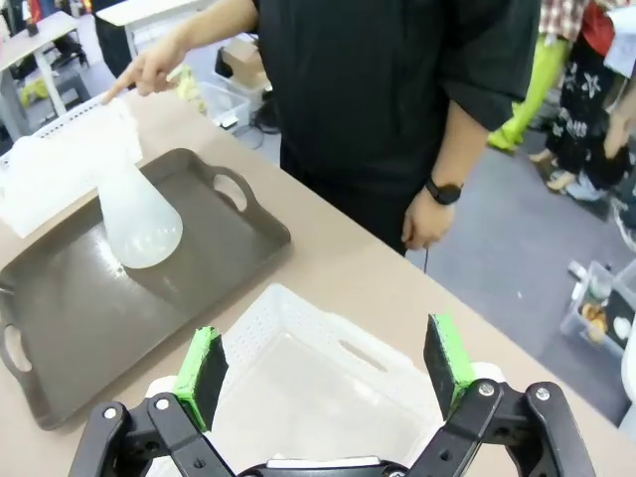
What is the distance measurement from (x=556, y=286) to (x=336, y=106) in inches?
60.49

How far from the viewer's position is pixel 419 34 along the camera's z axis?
14.24 inches

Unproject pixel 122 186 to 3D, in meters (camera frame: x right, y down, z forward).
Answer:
(-0.216, -0.067, 0.353)

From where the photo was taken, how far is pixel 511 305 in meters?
1.408

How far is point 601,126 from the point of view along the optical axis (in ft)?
4.842

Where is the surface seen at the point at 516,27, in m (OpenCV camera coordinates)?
(0.224, -0.250, 0.311)

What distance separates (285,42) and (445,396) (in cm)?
48.7

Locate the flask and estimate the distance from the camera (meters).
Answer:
(139, 216), 0.390 meters

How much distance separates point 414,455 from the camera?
0.301 meters

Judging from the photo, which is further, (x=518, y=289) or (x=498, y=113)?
(x=518, y=289)

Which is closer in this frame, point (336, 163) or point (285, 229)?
point (285, 229)

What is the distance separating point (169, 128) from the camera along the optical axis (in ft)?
2.103

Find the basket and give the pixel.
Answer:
(298, 349)

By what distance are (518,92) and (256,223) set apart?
38.0cm

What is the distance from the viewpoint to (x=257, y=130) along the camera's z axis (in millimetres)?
2067

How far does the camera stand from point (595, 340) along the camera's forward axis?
1.195 m

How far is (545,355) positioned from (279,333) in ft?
4.517

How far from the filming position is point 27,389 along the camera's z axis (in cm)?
30.5

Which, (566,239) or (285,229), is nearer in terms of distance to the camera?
(285,229)
